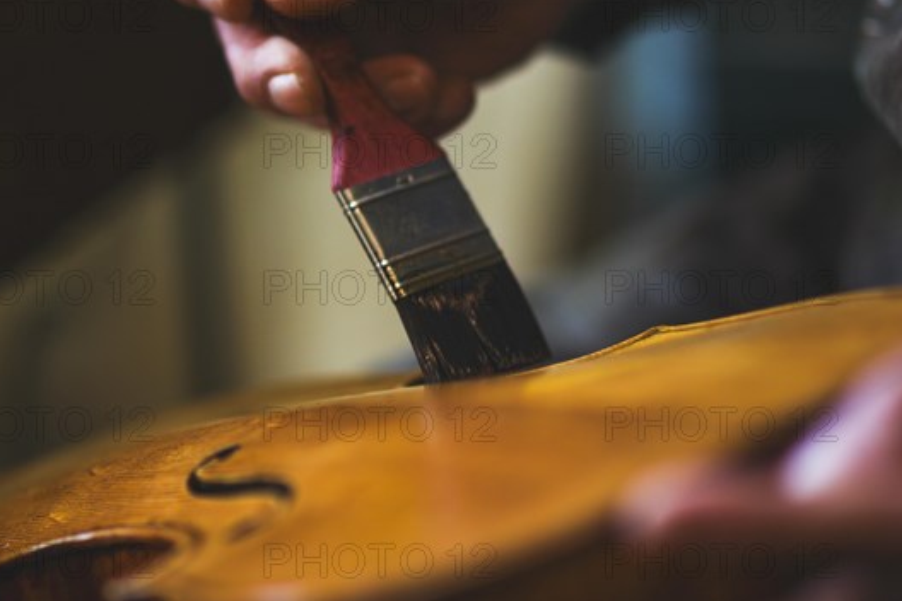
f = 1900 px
- What's the camera's distance to the metal ferrule on brush?
- 584 mm
- Estimate how far from the lens the dark bristle tip is.
- 573 mm
- How wide does the dark bristle tip measure?
- 40 mm
- Depth estimate for the red brush handle located at (357, 110), please.
- 625 mm
